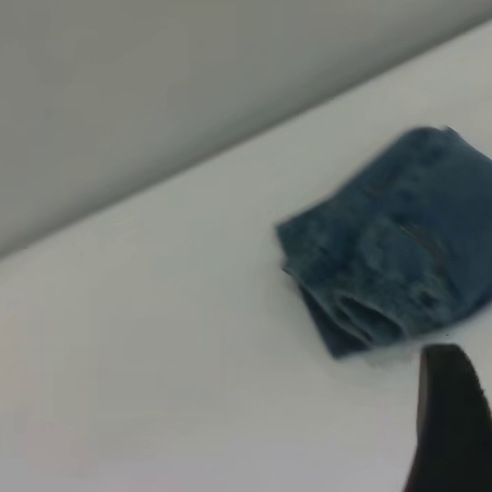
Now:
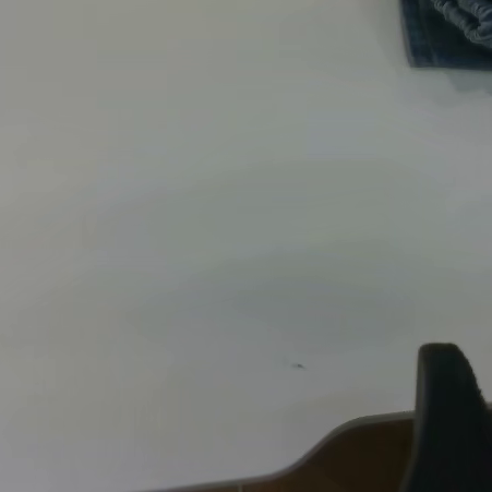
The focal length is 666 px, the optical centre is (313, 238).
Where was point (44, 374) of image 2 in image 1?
out of view
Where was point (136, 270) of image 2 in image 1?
out of view
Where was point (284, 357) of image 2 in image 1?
out of view
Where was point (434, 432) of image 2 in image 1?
on the gripper
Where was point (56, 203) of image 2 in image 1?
out of view
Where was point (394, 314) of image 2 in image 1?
out of view
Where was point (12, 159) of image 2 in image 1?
out of view
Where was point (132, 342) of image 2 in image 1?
out of view
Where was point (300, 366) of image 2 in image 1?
out of view
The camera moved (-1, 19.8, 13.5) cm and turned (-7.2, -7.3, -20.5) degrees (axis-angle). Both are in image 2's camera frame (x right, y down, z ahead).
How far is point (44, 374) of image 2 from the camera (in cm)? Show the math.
Match in image 1: out of view, so can't triangulate
Depth by eye: about 39.5 cm
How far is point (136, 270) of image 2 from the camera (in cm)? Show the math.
Match in image 1: out of view, so can't triangulate
Depth by eye: about 42.8 cm
